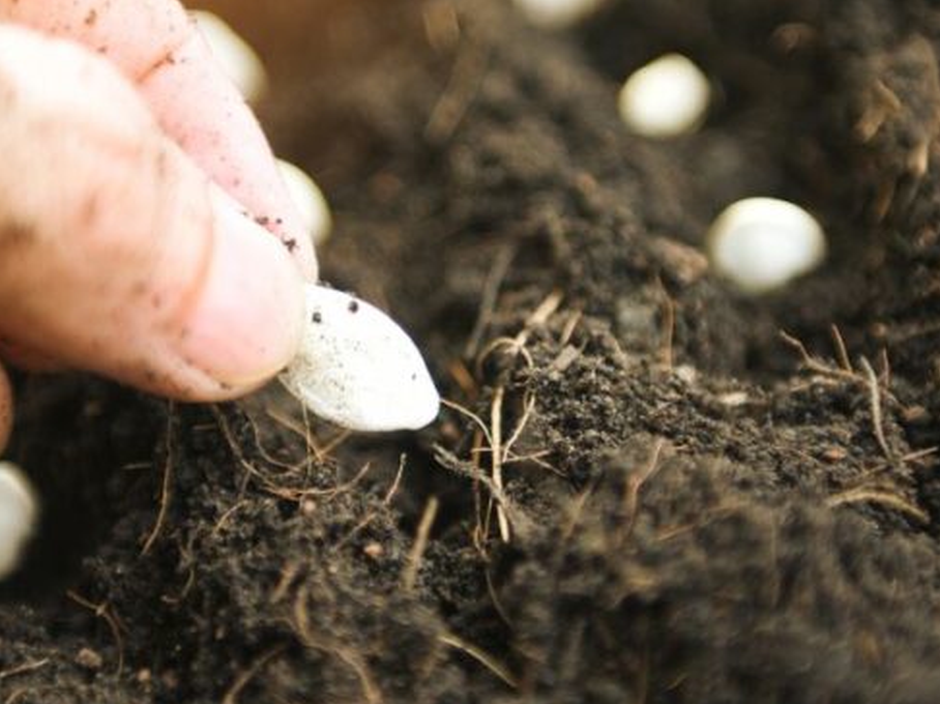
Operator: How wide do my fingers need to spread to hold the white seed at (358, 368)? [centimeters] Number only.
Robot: 1.0
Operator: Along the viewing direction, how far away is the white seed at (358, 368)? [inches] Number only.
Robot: 7.9
